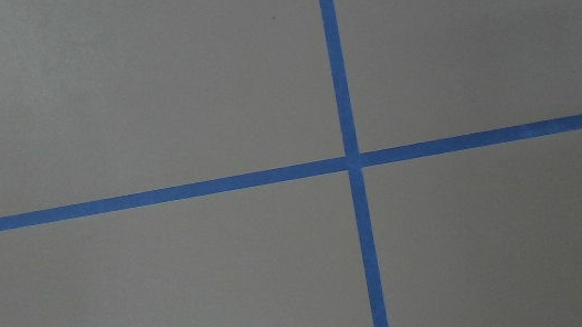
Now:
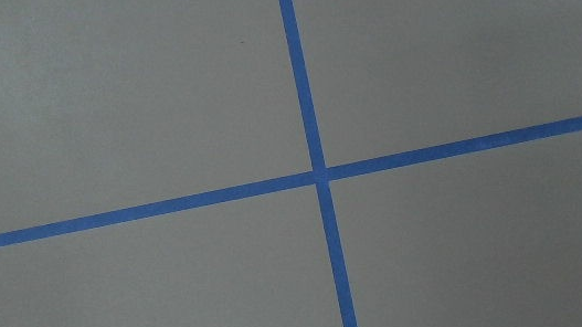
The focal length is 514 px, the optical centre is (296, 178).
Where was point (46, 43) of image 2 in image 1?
[65, 15]
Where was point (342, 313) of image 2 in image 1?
[374, 307]
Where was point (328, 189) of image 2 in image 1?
[361, 176]
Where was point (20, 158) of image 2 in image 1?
[35, 135]
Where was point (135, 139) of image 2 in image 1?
[157, 118]
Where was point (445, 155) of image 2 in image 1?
[488, 142]
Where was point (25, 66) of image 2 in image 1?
[43, 39]
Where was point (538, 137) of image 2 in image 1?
out of view
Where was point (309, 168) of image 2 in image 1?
[342, 153]
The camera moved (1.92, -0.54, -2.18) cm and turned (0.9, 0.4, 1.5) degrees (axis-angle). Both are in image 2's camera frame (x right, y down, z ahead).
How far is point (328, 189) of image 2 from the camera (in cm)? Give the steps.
In image 1: (361, 176)
Lens distortion: small
With the camera's turn undone = (361, 176) rotated by (-0.9, -0.4, -1.5) degrees = (357, 182)
Disparity in x = 357 − 328 = 29 px
Pixels from centre = 357 − 296 = 61 px
Depth = (focal length × move right − pixels from centre × move ahead) ÷ disparity = (514 × 1.92 − 61 × (-2.18)) ÷ 29 = (986.88 − (-132.98)) ÷ 29 = 1119.86 ÷ 29 = 38.6 cm
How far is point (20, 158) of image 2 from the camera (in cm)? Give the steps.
In image 1: (35, 135)
Lens distortion: small
With the camera's turn undone = (35, 135) rotated by (-0.9, -0.4, -1.5) degrees = (30, 150)
Disparity in x = 30 − 20 = 10 px
Pixels from centre = 30 − 296 = -266 px
Depth = (focal length × move right − pixels from centre × move ahead) ÷ disparity = (514 × 1.92 − (-266) × (-2.18)) ÷ 10 = (986.88 − 579.88) ÷ 10 = 407 ÷ 10 = 40.7 cm
